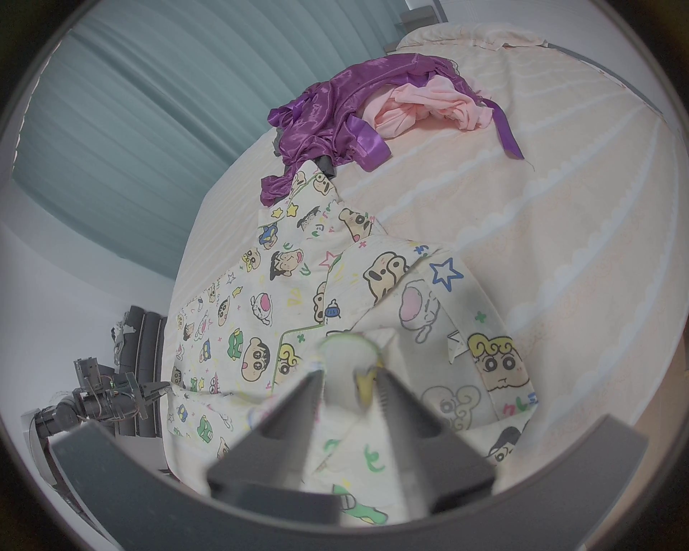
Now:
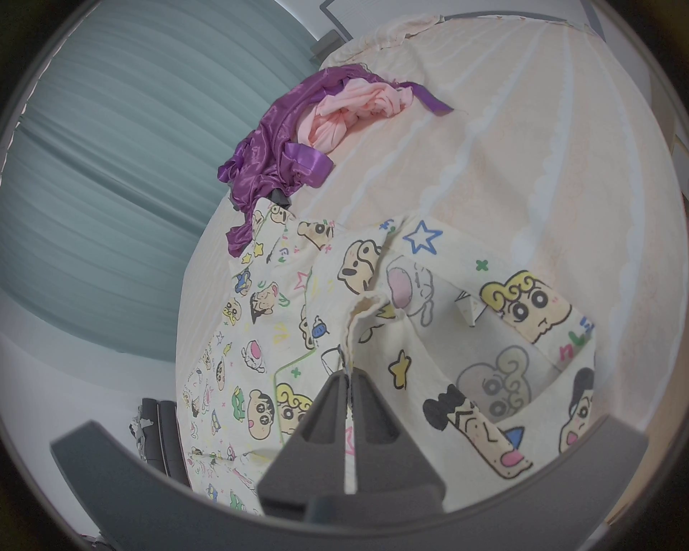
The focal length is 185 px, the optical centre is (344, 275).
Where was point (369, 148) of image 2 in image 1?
[430, 155]
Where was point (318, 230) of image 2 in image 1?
[357, 221]
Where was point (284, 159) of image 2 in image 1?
[343, 130]
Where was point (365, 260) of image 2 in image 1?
[392, 273]
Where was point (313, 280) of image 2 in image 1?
[339, 265]
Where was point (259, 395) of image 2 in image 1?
[259, 343]
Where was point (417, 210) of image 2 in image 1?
[451, 244]
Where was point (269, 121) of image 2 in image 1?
[340, 83]
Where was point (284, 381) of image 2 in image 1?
[289, 342]
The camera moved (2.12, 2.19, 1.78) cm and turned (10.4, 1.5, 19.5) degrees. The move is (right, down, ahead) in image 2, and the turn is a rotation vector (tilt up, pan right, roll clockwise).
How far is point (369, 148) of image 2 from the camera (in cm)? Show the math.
Match in image 1: (430, 155)
Lens distortion: too large to triangulate
Estimated depth: about 21.0 cm
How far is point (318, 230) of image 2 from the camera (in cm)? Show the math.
Match in image 1: (357, 221)
Lens distortion: small
Corrected for the turn = (357, 221) rotated by (-10.4, -1.5, -19.5) degrees = (339, 255)
Parallax in y = 255 - 230 = 25 px
Pixels from centre = 255 - 275 = -20 px
Depth = (focal length * move down - pixels from centre * move ahead) / parallax = (185 * 2.19 - (-20) * 1.78) / 25 = (405.15 - (-35.6)) / 25 = 440.75 / 25 = 17.6 cm
